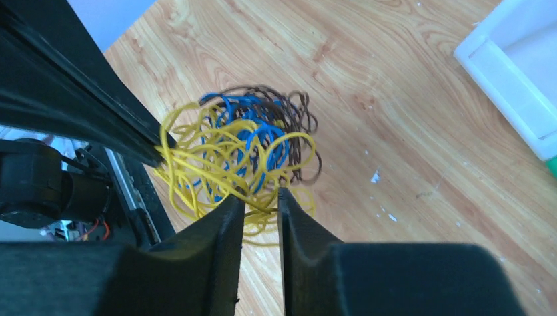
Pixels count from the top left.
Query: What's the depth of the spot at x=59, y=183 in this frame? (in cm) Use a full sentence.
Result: Seen from the camera, the spot at x=59, y=183 lies at a depth of 31.9 cm.
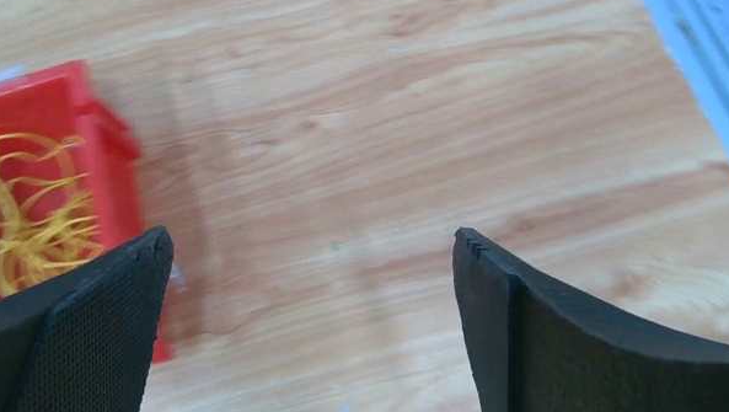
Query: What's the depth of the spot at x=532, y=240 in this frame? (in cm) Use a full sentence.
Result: Seen from the camera, the spot at x=532, y=240 lies at a depth of 35.0 cm.
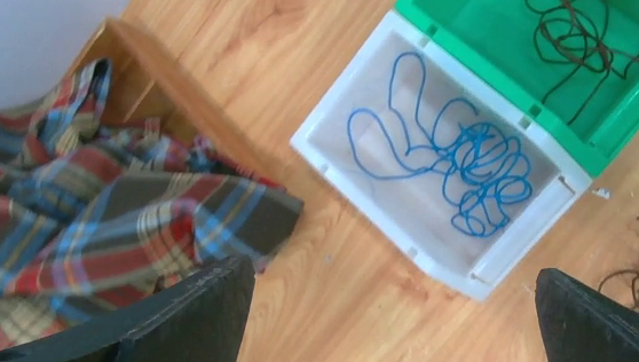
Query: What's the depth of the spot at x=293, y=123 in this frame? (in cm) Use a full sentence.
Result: Seen from the camera, the spot at x=293, y=123 lies at a depth of 46.5 cm.
